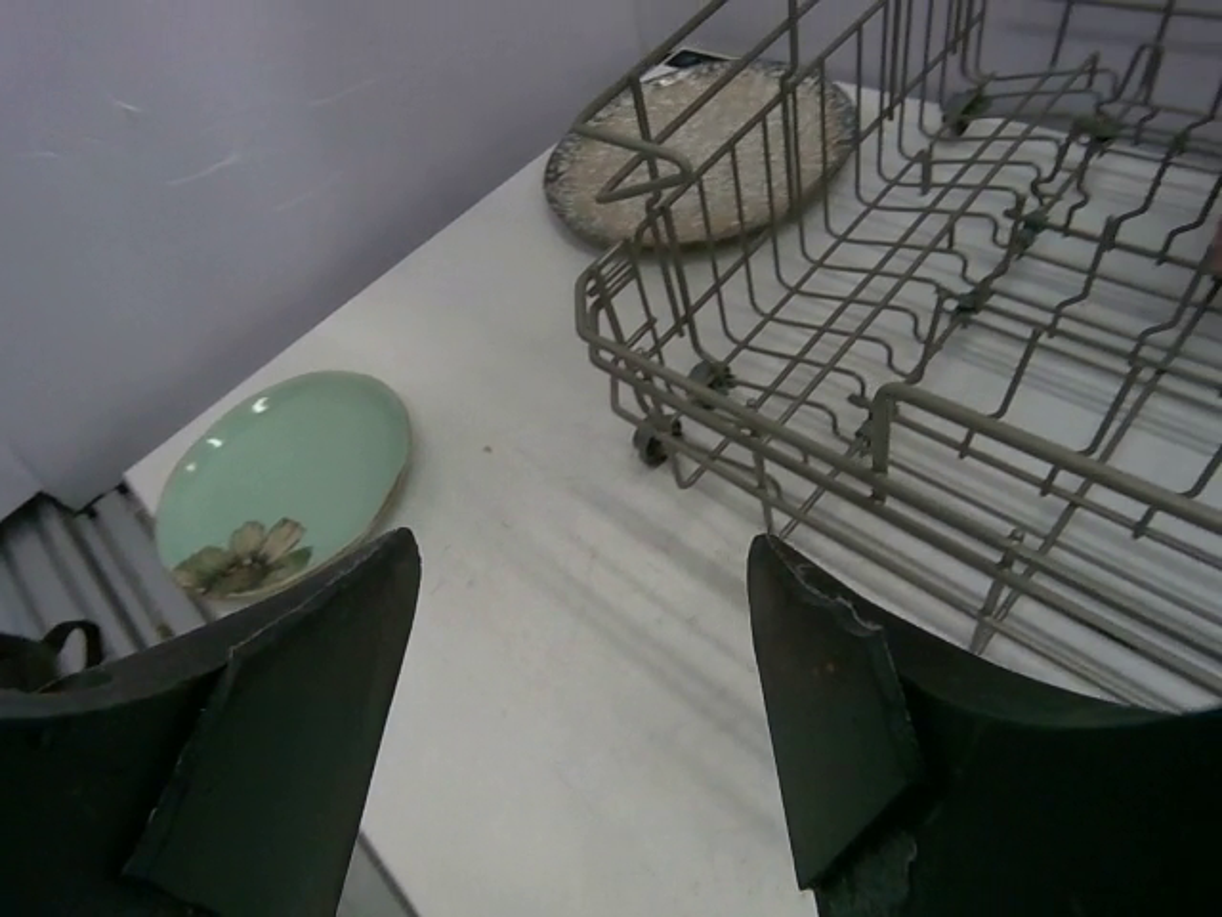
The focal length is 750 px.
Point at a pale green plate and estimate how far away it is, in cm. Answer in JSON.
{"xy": [291, 478], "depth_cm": 55.3}
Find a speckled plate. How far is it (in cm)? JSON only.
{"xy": [583, 163], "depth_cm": 70.4}
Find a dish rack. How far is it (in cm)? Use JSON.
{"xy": [951, 371], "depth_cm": 47.0}
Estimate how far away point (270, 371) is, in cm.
64.6
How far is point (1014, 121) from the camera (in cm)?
58.4
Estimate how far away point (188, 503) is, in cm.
55.1
